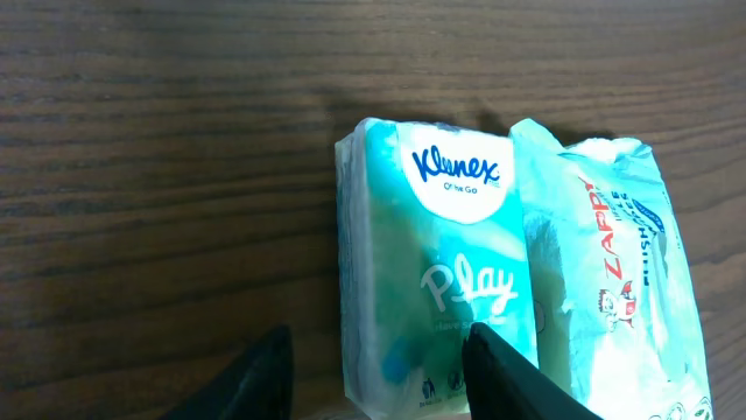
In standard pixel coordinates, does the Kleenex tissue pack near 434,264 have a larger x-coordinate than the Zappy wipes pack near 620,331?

No

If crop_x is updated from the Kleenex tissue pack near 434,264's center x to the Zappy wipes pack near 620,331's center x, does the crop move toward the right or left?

Right

